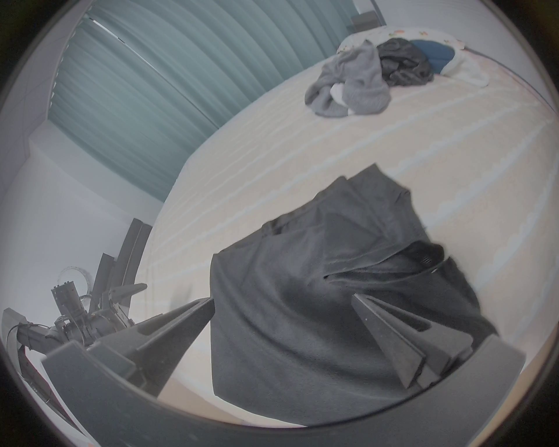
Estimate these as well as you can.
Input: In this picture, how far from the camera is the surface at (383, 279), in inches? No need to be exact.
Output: Around 4 inches.
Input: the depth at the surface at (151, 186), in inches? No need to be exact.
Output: 70 inches from the camera.
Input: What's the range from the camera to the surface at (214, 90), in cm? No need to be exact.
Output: 100 centimeters from the camera.
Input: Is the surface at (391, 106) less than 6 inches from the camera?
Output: No
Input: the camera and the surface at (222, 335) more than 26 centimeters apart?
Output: No
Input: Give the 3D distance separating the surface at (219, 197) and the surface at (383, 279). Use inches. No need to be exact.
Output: Roughly 15 inches.
